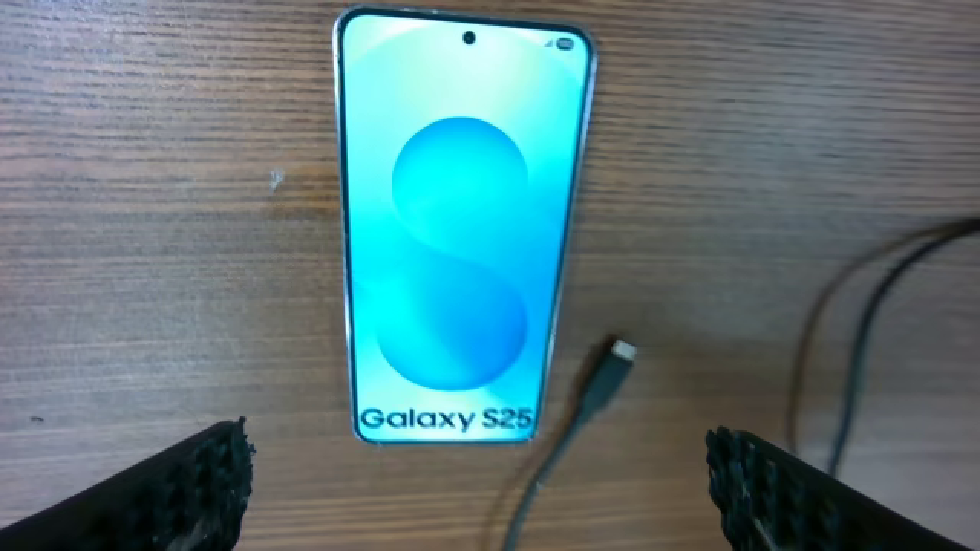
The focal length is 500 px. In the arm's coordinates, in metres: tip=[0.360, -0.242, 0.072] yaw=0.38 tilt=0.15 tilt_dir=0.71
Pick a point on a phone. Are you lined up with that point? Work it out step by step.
Phone: pixel (464, 89)
Spot straight below the gripper: (456, 290)
Gap right in the picture ≈ 0.003 m
Gap up in the picture ≈ 0.062 m
Picture right, in the arm's axes = (cos(yaw), sin(yaw)) = (cos(0.38), sin(0.38)) = (0.929, 0.371)
Picture up, in the arm's axes = (-sin(yaw), cos(yaw)) = (-0.371, 0.929)
Move = gap right · picture right + gap up · picture up = 0.003 · (0.929, 0.371) + 0.062 · (-0.371, 0.929) = (-0.020, 0.059) m
Target = tip + move = (0.360, -0.242) + (-0.020, 0.059) = (0.340, -0.183) m
Length of the move = √((-0.020)² + 0.059²) = 0.062 m
Lined up (within 0.02 m)? 0.062 ≥ 0.02, so no
